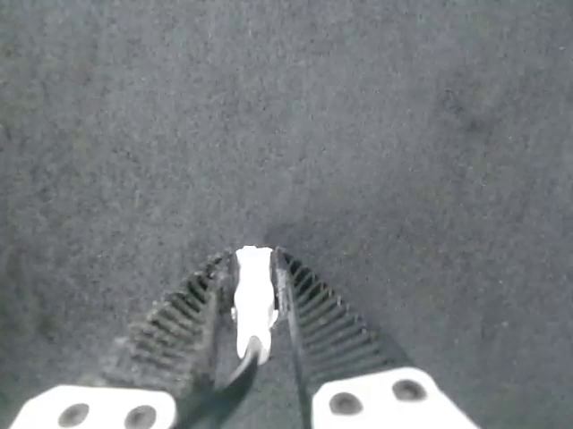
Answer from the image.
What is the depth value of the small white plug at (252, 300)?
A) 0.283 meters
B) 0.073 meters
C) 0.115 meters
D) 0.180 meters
C) 0.115 meters

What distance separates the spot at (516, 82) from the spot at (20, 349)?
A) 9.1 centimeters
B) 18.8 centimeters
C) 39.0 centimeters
B) 18.8 centimeters

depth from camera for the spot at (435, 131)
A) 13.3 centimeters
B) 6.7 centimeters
A) 13.3 centimeters

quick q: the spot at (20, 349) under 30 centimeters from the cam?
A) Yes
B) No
A) Yes

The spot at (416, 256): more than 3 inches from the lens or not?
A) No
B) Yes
B) Yes

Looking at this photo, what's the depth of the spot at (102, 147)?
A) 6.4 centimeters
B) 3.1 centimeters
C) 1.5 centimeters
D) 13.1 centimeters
D) 13.1 centimeters

